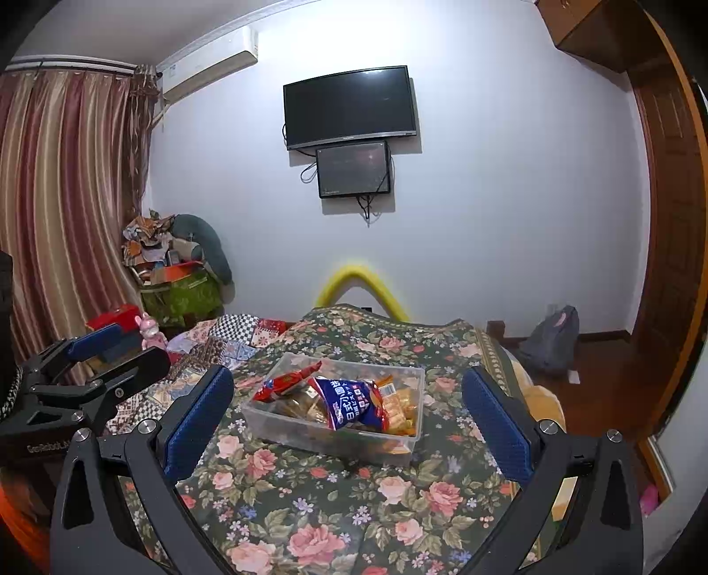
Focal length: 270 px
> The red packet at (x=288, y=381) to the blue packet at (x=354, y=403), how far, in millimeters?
~107 mm.
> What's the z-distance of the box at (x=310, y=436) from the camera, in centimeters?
~34.4 cm.
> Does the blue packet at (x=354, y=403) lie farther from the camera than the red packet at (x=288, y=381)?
No.
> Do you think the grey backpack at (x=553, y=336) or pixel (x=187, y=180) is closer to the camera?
The grey backpack at (x=553, y=336).
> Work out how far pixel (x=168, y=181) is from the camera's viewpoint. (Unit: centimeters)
~169.7 cm.
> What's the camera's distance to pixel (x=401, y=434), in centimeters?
~32.7 cm.
